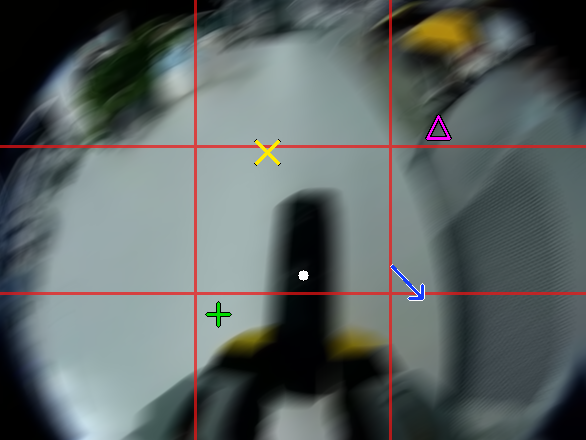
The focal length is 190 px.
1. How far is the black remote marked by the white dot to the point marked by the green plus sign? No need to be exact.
7 centimeters
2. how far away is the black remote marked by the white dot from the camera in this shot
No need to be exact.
12 centimeters
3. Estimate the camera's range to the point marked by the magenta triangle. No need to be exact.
15 centimeters
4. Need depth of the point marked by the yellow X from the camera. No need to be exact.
20 centimeters
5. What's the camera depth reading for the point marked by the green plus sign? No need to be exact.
13 centimeters
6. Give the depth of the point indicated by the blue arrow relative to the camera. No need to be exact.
13 centimeters
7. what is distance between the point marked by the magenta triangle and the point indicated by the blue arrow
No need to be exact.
18 centimeters
